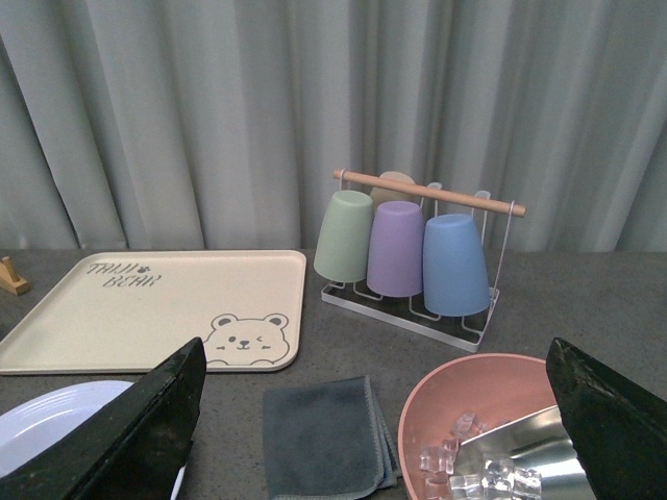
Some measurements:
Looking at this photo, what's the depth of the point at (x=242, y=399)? Roughly 46.5 cm.
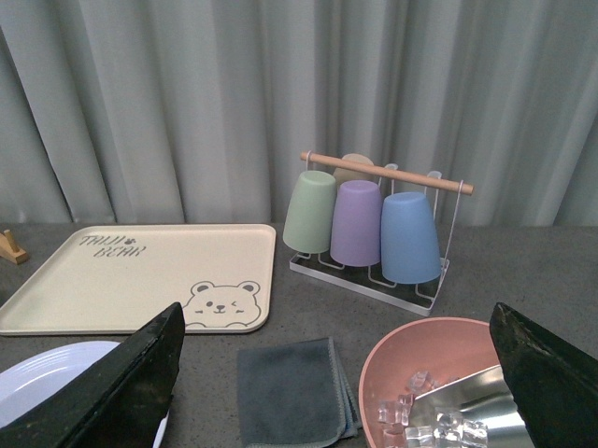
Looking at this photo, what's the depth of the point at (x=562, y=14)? Roughly 58.7 cm.
